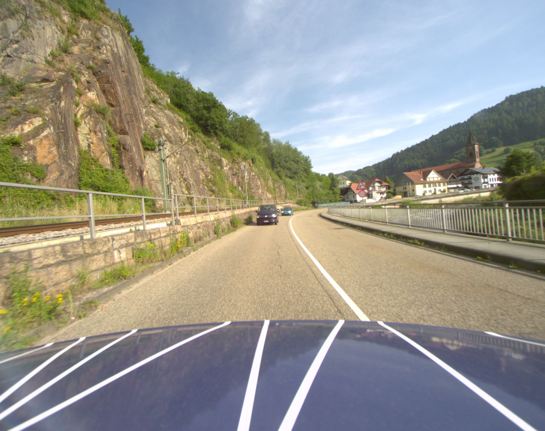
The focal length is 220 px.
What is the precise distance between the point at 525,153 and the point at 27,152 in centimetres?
7506

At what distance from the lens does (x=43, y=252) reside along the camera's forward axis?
4217mm

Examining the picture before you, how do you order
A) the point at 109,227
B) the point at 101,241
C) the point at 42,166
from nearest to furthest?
1. the point at 101,241
2. the point at 109,227
3. the point at 42,166

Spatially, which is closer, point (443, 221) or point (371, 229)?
point (443, 221)

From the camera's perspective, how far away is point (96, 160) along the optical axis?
17.5 meters

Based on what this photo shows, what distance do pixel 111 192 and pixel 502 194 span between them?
71505mm

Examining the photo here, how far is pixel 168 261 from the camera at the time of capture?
6593 millimetres

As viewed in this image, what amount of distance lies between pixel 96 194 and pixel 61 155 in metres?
3.30

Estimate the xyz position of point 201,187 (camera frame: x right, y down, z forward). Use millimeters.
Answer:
(-11172, -4412, 34171)

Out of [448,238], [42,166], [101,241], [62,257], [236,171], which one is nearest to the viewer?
[62,257]

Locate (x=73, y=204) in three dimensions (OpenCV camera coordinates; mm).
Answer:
(-13663, -768, 14739)

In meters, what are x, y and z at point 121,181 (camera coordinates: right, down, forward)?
(-13.16, -2.93, 18.86)

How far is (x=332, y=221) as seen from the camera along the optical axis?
65.9 feet

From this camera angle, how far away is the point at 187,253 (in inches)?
321

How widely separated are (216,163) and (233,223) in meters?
32.0

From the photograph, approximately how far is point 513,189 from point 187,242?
56.1 metres

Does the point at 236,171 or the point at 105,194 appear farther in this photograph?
the point at 236,171

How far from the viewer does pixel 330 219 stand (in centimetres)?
2258

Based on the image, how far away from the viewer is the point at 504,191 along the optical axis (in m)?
41.1

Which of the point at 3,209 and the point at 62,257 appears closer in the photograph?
the point at 62,257

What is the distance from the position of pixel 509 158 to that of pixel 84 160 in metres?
72.2

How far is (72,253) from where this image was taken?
4.04 metres

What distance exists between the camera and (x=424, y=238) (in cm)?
843
